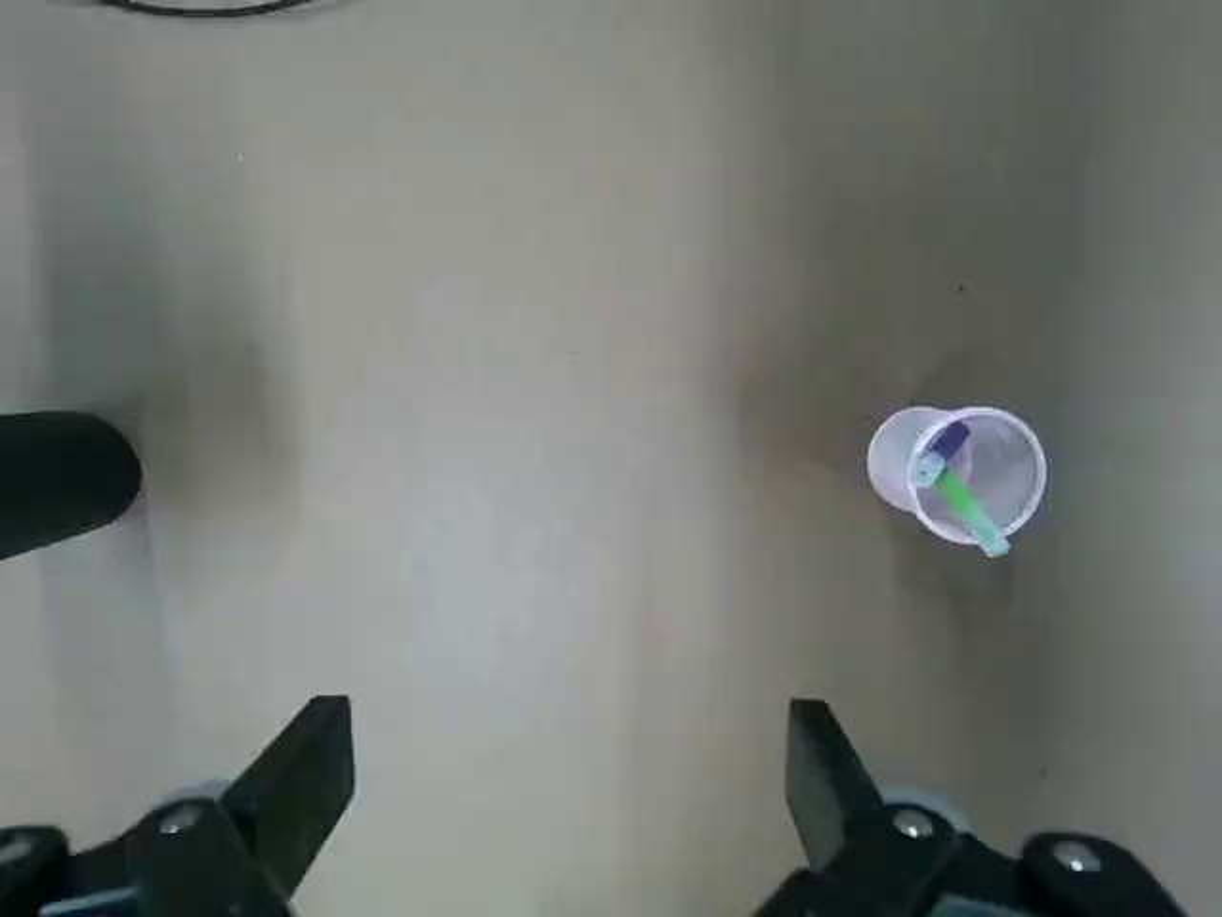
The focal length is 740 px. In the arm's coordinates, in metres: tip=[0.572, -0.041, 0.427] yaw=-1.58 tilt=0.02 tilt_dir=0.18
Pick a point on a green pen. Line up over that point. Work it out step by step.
Green pen: at (965, 507)
Where the gripper would land: (615, 474)
Offset right in the picture ≈ 0.232 m
Offset up in the picture ≈ -0.013 m
Picture right, in the arm's axes = (cos(yaw), sin(yaw)) = (cos(-1.58), sin(-1.58)) = (-0.009, -1.000)
Picture up, in the arm's axes = (-sin(yaw), cos(yaw)) = (1.000, -0.009)
Move = offset right × picture right + offset up × picture up = 0.232 × (-0.009, -1.000) + (-0.013) × (1.000, -0.009) = (-0.015, -0.232) m
New position = tip + move = (0.572, -0.041) + (-0.015, -0.232) = (0.557, -0.273) m
Distance to move = √((-0.015)² + (-0.232)²) = 0.232 m
Lined up already (within 0.02 m)? 0.232 ≥ 0.02, so no
